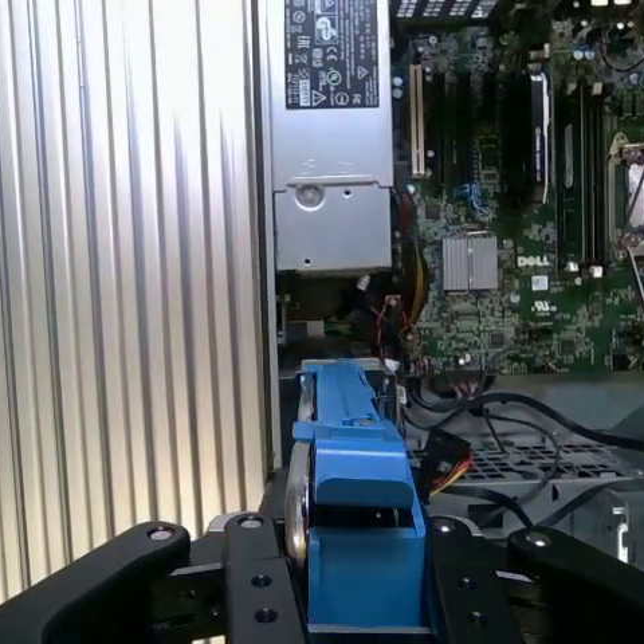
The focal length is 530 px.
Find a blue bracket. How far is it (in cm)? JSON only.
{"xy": [365, 570], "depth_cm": 10.1}
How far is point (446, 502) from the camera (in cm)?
36.4
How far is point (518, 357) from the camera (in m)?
0.442
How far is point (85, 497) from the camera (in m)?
0.473
